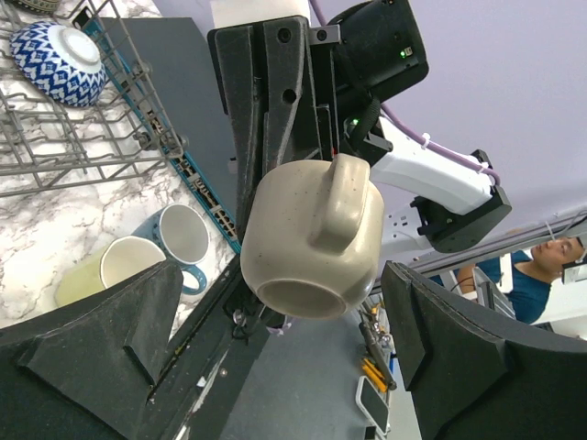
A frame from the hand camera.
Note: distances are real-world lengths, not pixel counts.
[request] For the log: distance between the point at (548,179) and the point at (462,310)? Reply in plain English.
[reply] The distance of the point at (548,179) from the point at (462,310) is about 81.4 centimetres.
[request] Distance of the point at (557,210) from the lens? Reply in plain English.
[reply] Measured from the camera, the point at (557,210) is 76.4 centimetres away.
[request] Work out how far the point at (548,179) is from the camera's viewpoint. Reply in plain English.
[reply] The picture puts the point at (548,179) at a depth of 73.8 centimetres.
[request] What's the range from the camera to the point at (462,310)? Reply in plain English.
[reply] As far as I can tell, the point at (462,310) is 9.1 centimetres from the camera.
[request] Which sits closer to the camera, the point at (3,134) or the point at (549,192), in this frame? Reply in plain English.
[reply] Between the point at (3,134) and the point at (549,192), the one that comes first in depth is the point at (3,134).
